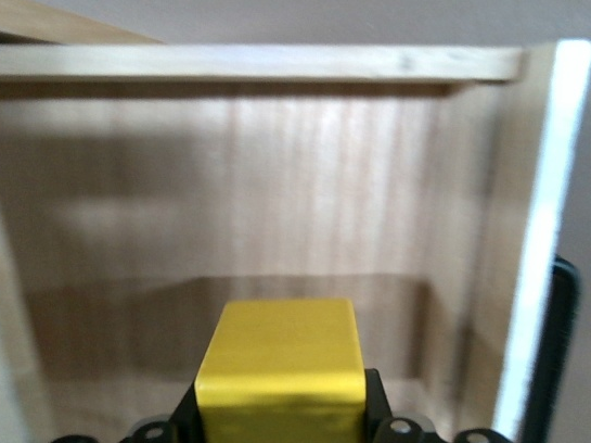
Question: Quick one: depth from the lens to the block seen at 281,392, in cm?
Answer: That's 11.9cm.

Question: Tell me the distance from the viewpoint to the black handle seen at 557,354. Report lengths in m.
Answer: Close to 0.166m.

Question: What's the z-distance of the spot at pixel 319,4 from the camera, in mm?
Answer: Looks like 284mm.

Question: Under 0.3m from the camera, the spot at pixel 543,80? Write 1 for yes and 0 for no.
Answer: 1

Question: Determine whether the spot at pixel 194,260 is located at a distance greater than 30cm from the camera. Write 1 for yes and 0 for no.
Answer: 0

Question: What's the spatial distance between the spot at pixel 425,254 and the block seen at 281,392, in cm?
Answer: Approximately 8.1cm.

